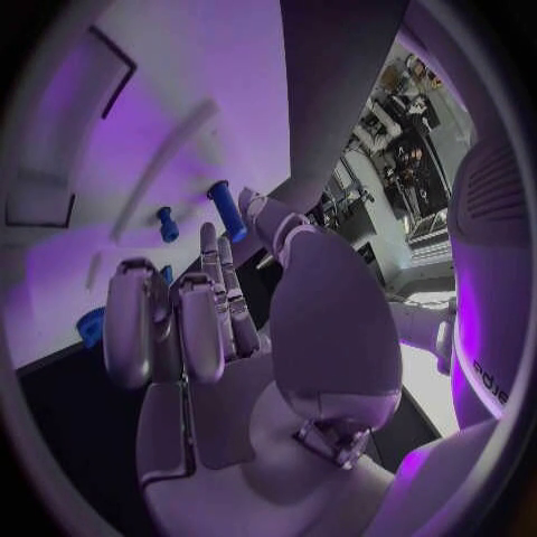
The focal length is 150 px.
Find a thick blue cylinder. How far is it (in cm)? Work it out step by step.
Location: (218, 192)
Endpoints: (215, 184), (242, 239)
Size in the image = sqrt((242 - 215)^2 + (239 - 184)^2) = 61 px
Real size ≈ 4.6 cm
Distance = focal length * real size / size in the image = 150 * 4.6 / 61 = 11.3 cm
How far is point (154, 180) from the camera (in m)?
0.074
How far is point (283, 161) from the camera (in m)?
0.166
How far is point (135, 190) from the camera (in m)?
0.070
